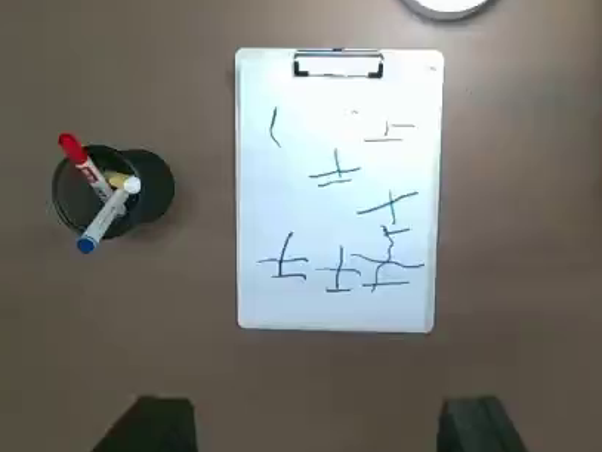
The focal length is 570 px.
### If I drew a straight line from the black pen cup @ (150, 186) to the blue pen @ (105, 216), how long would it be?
2.4 inches

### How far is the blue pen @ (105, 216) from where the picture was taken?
21.4 inches

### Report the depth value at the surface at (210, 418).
26.8 inches

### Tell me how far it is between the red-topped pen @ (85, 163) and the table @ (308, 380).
13.1 inches

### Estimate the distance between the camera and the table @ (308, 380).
25.9 inches

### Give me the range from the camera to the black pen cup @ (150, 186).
23.1 inches

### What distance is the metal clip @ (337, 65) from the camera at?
23.8 inches

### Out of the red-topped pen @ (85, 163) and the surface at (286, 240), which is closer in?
the red-topped pen @ (85, 163)

